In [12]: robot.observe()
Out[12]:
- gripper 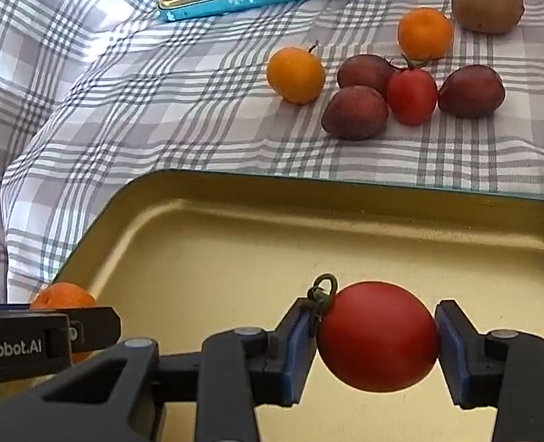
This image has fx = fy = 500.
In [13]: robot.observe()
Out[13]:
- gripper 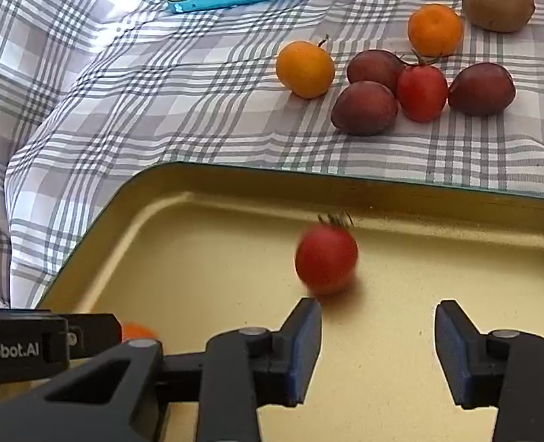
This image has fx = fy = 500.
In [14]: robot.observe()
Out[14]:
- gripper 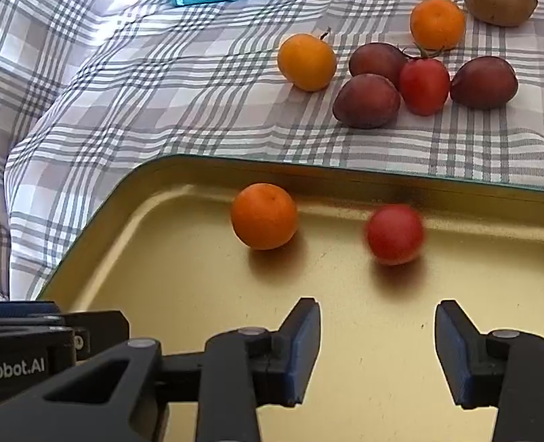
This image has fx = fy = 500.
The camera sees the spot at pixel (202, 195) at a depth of 35 cm.
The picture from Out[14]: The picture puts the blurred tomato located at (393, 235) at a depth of 26 cm.
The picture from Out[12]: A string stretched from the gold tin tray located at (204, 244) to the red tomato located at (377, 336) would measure 23 cm.
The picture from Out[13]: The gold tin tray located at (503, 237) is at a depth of 27 cm.
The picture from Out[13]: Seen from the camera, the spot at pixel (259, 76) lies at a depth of 41 cm.
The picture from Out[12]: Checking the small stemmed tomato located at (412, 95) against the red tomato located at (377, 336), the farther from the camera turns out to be the small stemmed tomato.
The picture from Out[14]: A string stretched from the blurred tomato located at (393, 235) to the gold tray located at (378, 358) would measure 6 cm.
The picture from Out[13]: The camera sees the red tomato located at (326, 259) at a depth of 26 cm.
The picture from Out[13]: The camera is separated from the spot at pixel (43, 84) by 53 cm.
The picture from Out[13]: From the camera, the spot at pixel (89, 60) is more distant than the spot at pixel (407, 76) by 25 cm.
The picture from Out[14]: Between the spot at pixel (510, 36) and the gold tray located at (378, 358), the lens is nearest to the gold tray located at (378, 358).
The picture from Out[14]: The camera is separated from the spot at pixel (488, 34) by 36 cm.
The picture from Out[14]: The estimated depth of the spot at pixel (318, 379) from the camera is 25 cm.
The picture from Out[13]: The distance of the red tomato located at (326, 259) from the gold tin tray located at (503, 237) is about 10 cm.
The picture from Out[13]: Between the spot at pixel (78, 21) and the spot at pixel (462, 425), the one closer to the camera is the spot at pixel (462, 425).
